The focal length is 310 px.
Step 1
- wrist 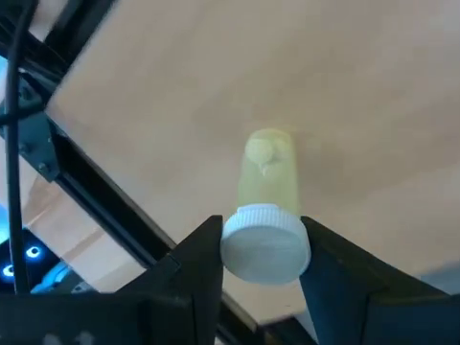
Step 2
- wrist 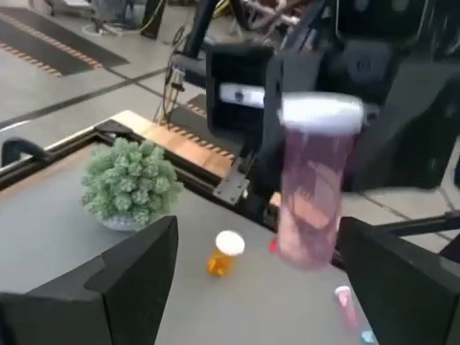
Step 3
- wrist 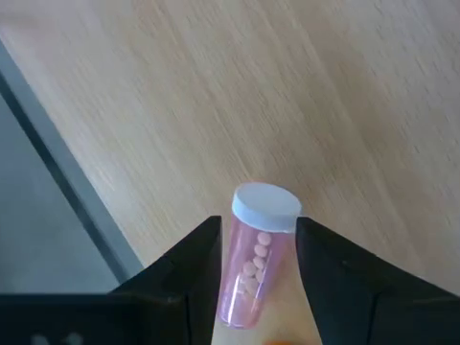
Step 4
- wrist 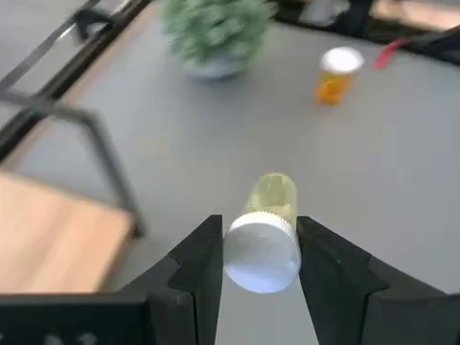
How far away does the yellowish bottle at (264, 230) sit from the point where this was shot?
The depth is 3.8in.
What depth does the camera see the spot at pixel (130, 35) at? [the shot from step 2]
It's about 157.3in away.
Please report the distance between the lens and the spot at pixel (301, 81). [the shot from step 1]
It's 5.2in away.
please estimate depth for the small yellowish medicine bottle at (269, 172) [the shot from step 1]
About 4.4in from the camera.
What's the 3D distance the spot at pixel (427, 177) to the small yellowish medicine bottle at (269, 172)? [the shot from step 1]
Approximately 3.0in.
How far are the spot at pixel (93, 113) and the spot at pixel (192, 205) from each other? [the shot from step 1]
Around 2.9in, point to point.
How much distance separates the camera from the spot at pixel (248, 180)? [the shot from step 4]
About 14.6in.
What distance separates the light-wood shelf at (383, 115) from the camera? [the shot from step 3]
It's 4.4in away.
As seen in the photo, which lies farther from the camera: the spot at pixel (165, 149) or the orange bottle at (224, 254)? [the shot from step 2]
It's the spot at pixel (165, 149).
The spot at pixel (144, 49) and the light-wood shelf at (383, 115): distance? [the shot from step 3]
The distance is about 4.0in.
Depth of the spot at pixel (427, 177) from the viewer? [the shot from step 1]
5.3in or so.
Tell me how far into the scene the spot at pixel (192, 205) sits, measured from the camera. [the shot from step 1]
Roughly 7.2in.
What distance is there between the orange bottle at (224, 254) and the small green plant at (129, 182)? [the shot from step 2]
Around 6.9in.
